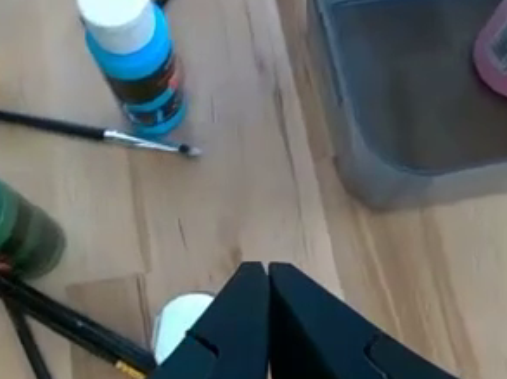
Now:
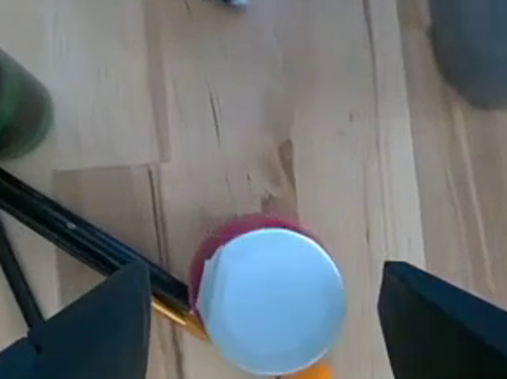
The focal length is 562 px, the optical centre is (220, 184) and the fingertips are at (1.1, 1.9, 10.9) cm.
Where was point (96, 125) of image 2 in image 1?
[97, 249]
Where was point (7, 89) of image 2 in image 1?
[33, 227]
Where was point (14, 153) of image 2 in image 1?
[38, 273]
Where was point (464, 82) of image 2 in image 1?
[361, 194]
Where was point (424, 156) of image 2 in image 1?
[340, 250]
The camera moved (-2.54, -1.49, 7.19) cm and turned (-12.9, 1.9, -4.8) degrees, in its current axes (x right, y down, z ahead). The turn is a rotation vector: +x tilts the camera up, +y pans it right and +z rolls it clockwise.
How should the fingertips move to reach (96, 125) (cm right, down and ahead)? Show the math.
Same point in image 1: (97, 249)
Lens distortion: small
With the camera's turn undone = (97, 249) rotated by (12.9, -1.9, 4.8) degrees = (77, 111)
Parallax in x = 77 - 96 = -19 px
Pixels from centre = 77 - 220 = -143 px
Depth = (focal length * move right - pixels from centre * move ahead) / parallax = (562 * (-2.54) - (-143) * 7.19) / (-19) = (-1427.48 - (-1028.17)) / (-19) = -399.31 / (-19) = 21.0 cm
Right of the camera = (x - centre x) * depth / focal length = (96 - 220) * 21.0 / 562 = -4.6 cm
Down from the camera = (y - centre y) * depth / focal length = (125 - 184) * 21.0 / 562 = -2.2 cm
From the fingertips = (right, down, depth) - fingertips = (-4.6, -2.2, 21.0) - (1.1, 1.9, 10.9) = (-5.7, -4.1, 10.1) cm
If I closed now, would that point be between the fingertips? no
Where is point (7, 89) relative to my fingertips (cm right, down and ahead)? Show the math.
Same point in image 1: (33, 227)
Lens distortion: small
With the camera's turn undone = (33, 227) rotated by (12.9, -1.9, 4.8) degrees = (12, 83)
Parallax in y = 83 - 89 = -6 px, too small to triangulate
Depth ≈ 16.5 cm
Right of the camera = (x - centre x) * depth / focal length = (7 - 220) * 16.5 / 562 = -6.3 cm
Down from the camera = (y - centre y) * depth / focal length = (89 - 184) * 16.5 / 562 = -2.8 cm
From the fingertips = (right, down, depth) - fingertips = (-6.3, -2.8, 16.5) - (1.1, 1.9, 10.9) = (-7.4, -4.7, 5.6) cm
If I closed now, would that point be between the fingertips? no
